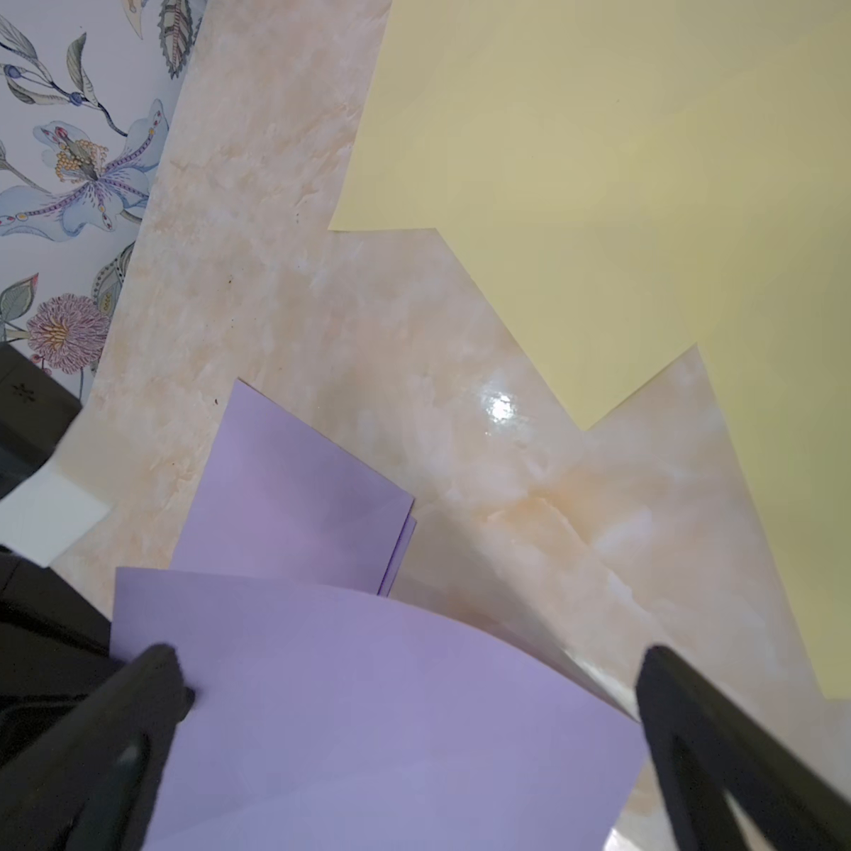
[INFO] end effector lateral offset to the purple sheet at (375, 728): left by 1.5 cm
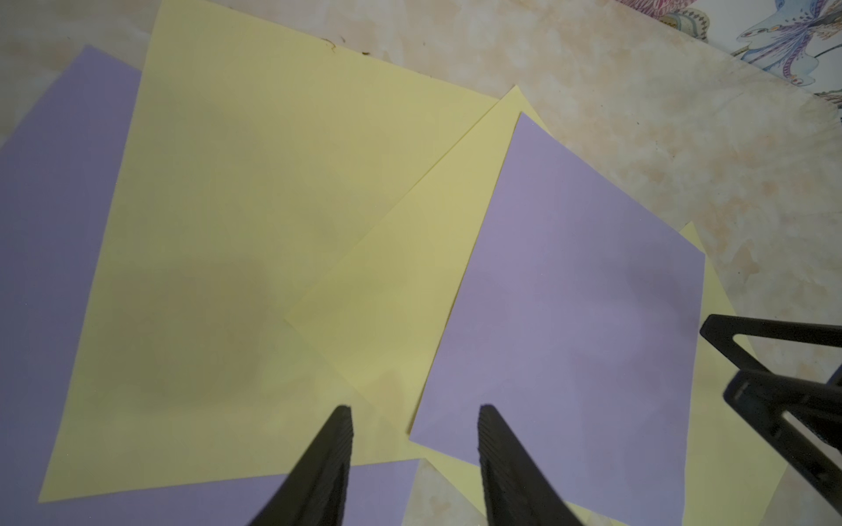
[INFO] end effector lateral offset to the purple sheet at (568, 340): right by 9.4 cm
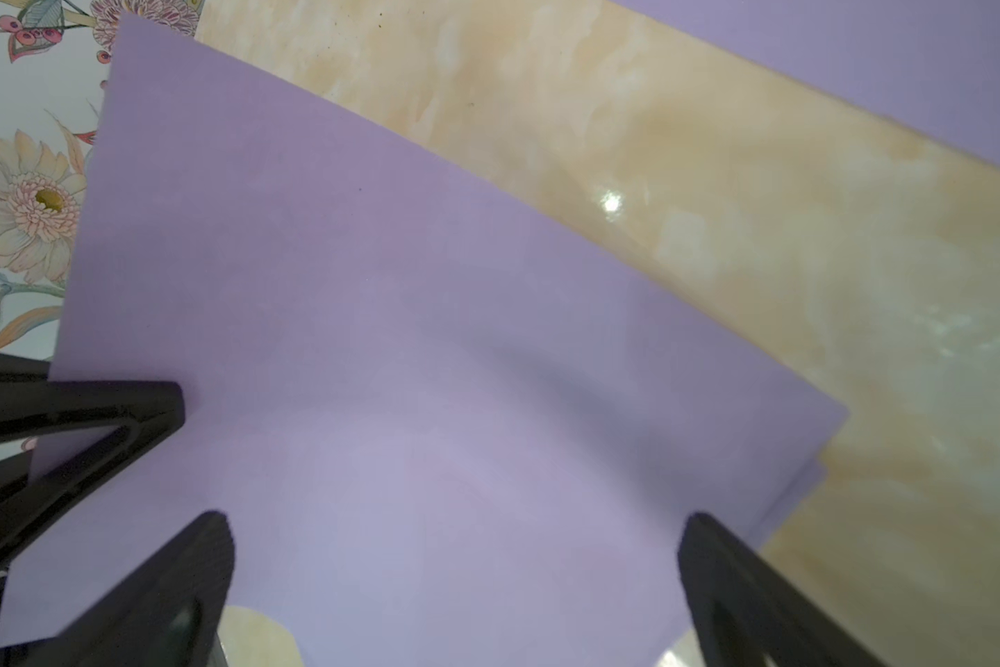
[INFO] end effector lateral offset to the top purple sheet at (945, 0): right by 10.4 cm
